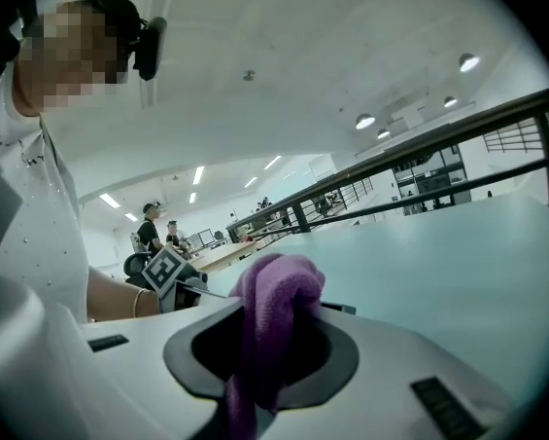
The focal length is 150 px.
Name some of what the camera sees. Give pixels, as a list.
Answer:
- railing (418,156)
- people (151,226)

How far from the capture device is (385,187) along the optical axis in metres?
5.343

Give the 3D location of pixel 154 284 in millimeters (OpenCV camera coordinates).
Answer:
(-178, 97, 167)

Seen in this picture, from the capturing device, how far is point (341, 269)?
360mm

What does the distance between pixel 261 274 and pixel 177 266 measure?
173mm

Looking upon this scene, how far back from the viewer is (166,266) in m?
0.188

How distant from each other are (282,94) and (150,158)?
9.761 ft

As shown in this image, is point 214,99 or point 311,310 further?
point 214,99

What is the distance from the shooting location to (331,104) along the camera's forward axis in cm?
328.2

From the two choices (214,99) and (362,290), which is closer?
(362,290)

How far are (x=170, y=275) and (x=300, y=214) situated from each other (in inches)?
36.93

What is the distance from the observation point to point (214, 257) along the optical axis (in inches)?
55.28

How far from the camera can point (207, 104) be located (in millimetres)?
2138

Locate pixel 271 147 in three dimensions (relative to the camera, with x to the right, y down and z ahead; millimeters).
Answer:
(-49, -1590, 3040)

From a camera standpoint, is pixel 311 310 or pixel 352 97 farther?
pixel 352 97

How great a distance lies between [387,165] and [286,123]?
10.769 ft

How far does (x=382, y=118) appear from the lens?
3893mm

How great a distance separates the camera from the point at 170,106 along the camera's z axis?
1801mm
